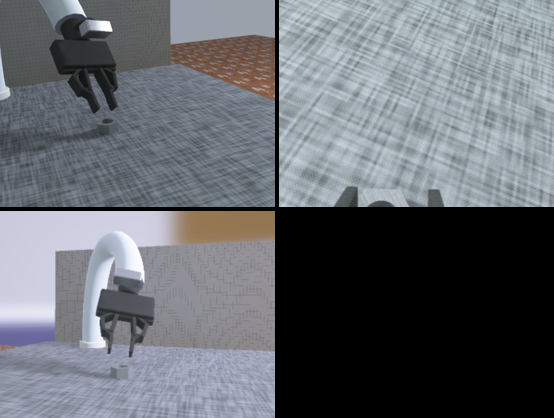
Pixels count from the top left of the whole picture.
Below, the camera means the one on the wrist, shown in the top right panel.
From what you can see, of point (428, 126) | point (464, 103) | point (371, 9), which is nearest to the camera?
point (428, 126)

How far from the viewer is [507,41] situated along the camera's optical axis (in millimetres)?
290

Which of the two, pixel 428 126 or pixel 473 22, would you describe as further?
pixel 473 22

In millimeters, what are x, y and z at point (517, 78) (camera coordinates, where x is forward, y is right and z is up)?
(261, 106, 26)

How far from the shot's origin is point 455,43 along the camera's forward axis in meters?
0.272

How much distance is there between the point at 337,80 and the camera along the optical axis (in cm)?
21.9

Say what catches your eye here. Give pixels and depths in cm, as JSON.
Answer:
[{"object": "nut", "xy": [388, 202], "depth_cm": 15.5}]

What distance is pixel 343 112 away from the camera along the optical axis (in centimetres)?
20.3

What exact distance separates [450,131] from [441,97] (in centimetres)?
3.5

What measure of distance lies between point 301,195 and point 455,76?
0.169 metres

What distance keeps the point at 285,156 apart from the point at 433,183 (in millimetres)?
110

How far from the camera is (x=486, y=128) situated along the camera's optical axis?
0.724 feet

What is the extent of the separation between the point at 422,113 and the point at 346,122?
0.212 feet

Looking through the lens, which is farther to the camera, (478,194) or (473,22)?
(473,22)

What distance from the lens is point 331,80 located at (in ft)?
0.713

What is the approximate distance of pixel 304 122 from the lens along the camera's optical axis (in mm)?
192

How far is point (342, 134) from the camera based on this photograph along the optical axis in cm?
19.3

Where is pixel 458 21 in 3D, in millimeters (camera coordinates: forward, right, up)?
(293, 49, 95)
